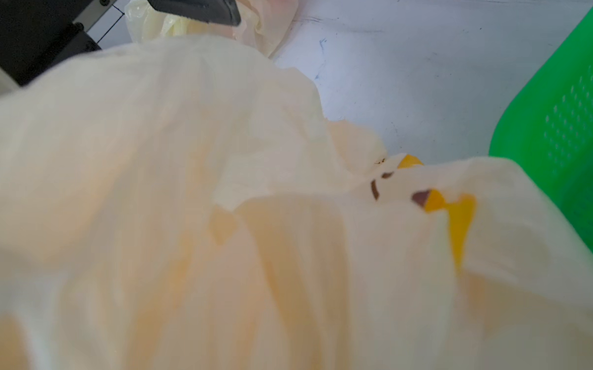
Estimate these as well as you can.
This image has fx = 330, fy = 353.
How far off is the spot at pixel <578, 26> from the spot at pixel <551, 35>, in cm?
roughly 12cm

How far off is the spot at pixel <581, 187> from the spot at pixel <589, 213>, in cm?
roughly 2cm

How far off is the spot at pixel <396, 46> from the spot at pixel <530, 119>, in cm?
roughly 20cm

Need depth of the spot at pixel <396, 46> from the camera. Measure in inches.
roughly 14in

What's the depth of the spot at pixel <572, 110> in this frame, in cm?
roughly 21cm

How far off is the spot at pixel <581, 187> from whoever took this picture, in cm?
roughly 25cm

